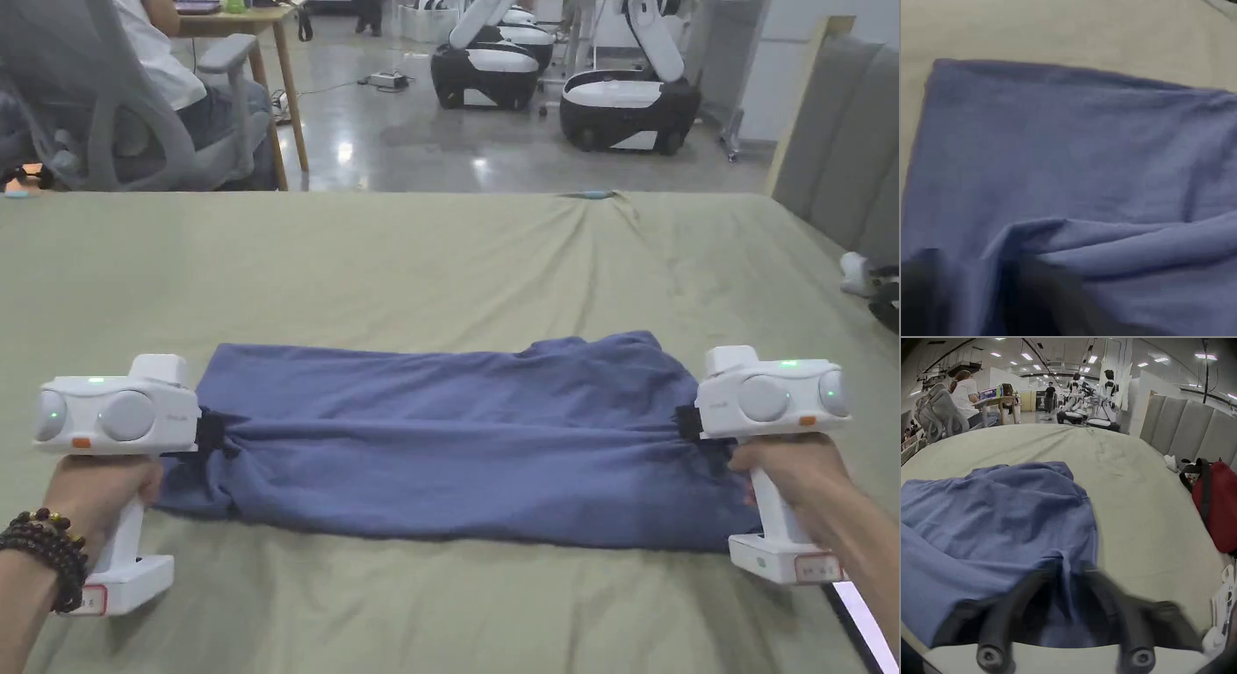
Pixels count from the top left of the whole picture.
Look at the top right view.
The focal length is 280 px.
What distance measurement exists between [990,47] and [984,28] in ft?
0.17

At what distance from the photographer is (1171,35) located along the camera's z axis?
0.41 metres

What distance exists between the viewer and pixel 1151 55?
0.33 m

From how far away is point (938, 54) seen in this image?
0.776 feet

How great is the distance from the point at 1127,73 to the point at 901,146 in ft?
0.76

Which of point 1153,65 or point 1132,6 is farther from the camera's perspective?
point 1132,6

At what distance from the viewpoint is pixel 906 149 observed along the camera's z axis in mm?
160

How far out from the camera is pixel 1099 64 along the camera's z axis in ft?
0.94

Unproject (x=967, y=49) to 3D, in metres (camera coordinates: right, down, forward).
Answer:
(-0.098, -0.121, 0.252)

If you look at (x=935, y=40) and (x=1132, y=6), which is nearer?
(x=935, y=40)

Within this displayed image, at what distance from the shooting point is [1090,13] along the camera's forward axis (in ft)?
1.27

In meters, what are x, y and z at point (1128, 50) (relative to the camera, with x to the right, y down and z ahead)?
(0.081, -0.140, 0.328)

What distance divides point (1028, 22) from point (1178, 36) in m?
0.26

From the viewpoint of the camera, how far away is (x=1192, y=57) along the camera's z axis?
36.9 centimetres

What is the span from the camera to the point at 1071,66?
0.872 feet

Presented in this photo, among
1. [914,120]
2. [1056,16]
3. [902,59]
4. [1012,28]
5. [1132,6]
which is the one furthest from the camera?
[1132,6]

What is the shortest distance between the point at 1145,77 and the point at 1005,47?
15.1 centimetres
